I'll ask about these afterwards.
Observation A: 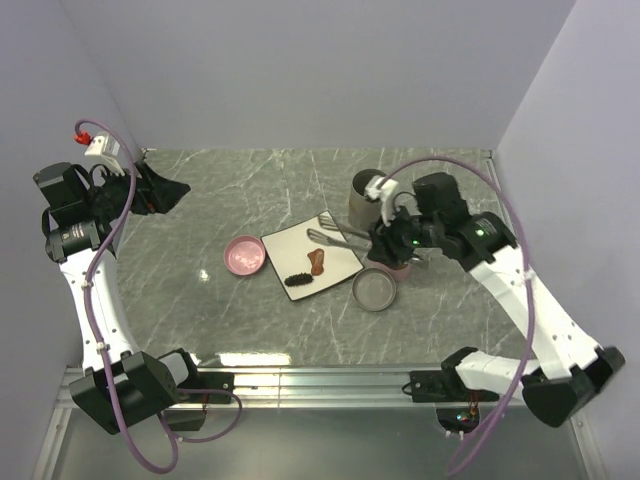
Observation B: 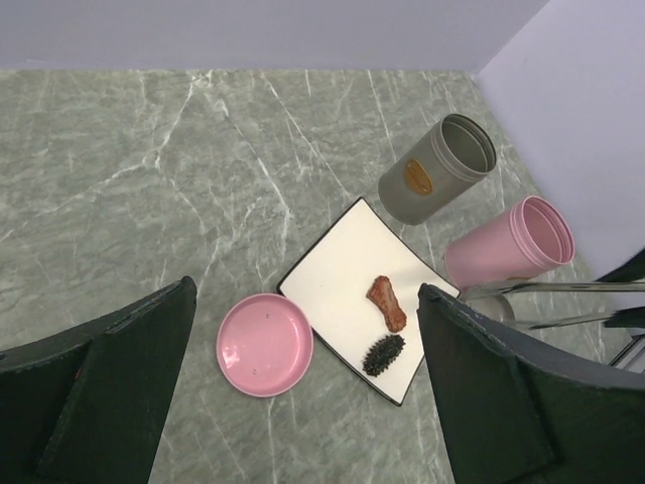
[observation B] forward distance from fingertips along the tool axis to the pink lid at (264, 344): 120 mm
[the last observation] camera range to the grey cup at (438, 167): 544 mm
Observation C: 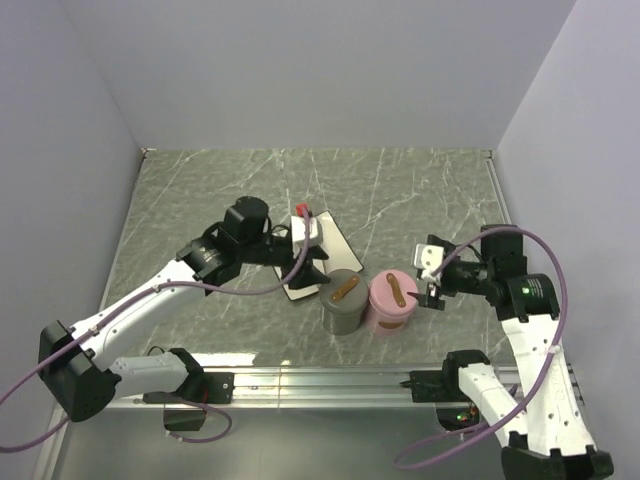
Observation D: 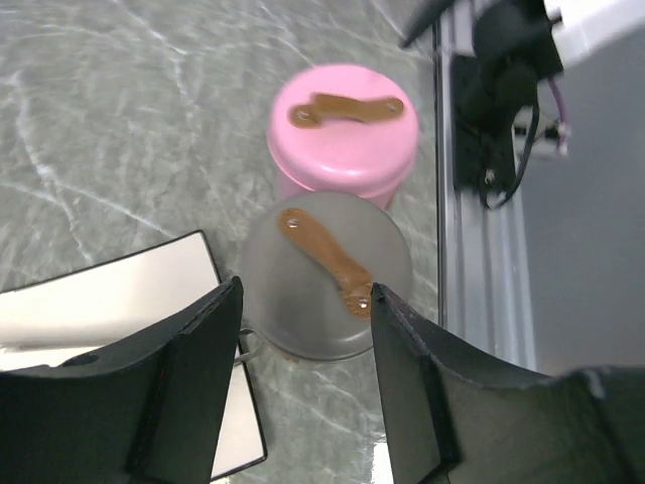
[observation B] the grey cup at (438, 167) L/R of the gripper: right
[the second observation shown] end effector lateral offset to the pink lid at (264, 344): left by 62 mm
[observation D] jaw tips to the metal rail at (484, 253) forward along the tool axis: 181 mm
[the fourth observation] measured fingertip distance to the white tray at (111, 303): 293 mm
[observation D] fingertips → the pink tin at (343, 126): 157 mm
